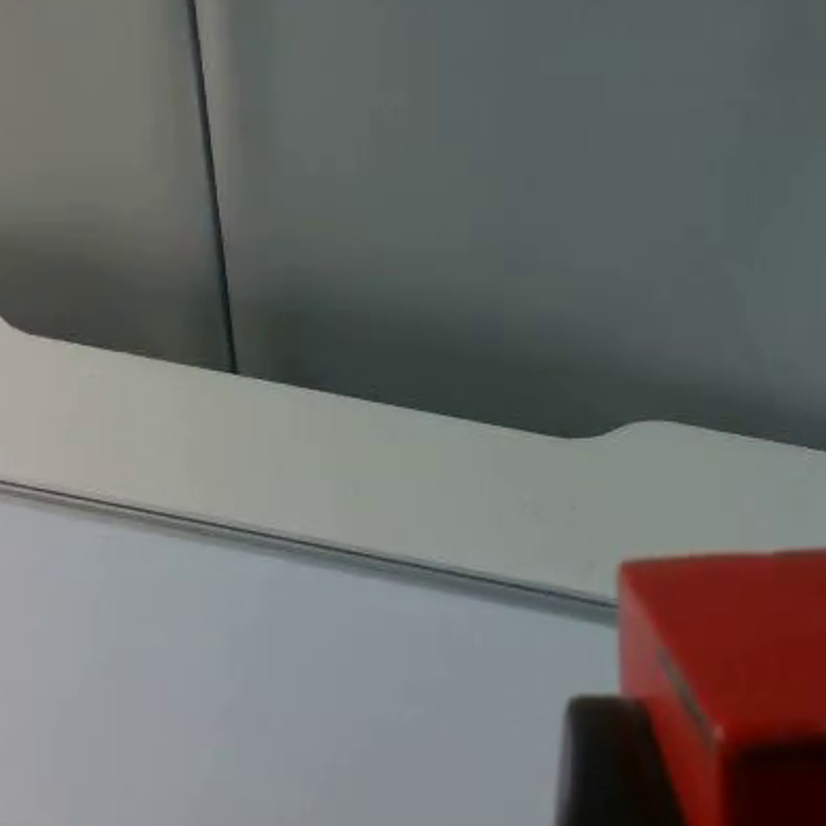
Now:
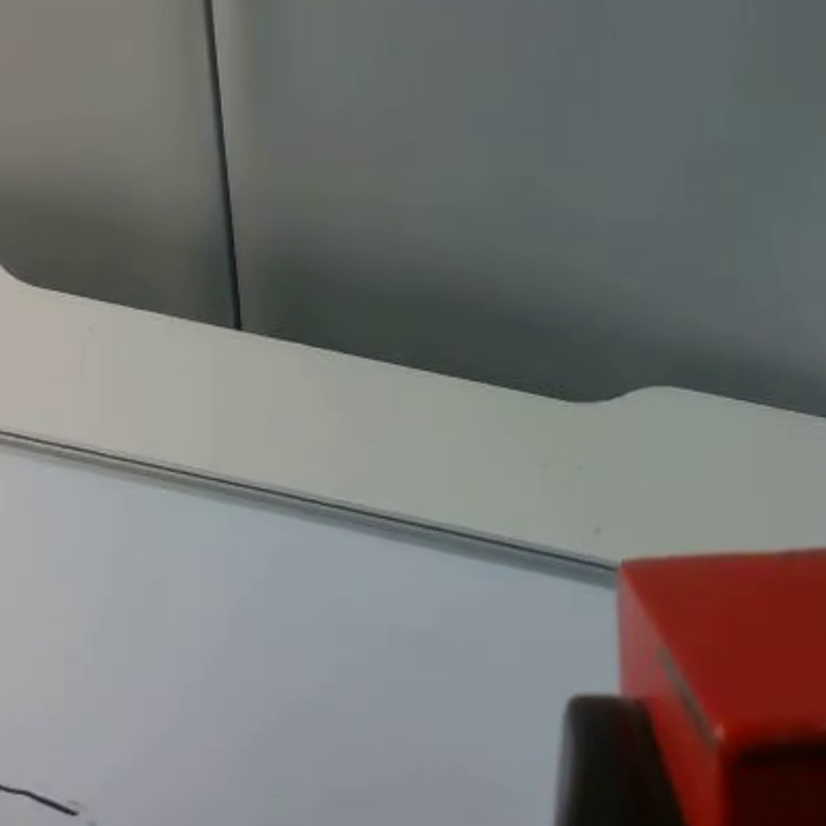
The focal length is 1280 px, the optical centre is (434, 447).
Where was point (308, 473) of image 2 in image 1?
[304, 515]
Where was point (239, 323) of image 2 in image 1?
[234, 368]
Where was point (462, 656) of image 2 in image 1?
[459, 695]
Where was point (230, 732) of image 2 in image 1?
[231, 775]
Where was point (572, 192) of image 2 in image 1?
[558, 235]
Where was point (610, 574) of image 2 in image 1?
[605, 608]
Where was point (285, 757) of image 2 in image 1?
[286, 800]
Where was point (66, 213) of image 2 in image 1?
[61, 262]
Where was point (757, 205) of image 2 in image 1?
[740, 245]
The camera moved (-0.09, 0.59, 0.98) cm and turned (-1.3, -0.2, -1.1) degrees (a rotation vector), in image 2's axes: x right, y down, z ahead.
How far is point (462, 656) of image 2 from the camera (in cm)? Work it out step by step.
Match in image 1: (459, 695)
Lens distortion: small
With the camera's turn undone = (459, 695) rotated by (1.3, 0.2, 1.1) degrees = (459, 665)
Disparity in y = 665 - 656 = 9 px, too small to triangulate
Depth by eye ≈ 59.2 cm
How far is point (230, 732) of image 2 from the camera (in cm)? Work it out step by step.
Match in image 1: (231, 775)
Lens distortion: small
With the camera's turn undone = (231, 775) rotated by (1.3, 0.2, 1.1) degrees = (231, 740)
Disparity in y = 740 - 732 = 8 px, too small to triangulate
Depth by eye ≈ 55.7 cm
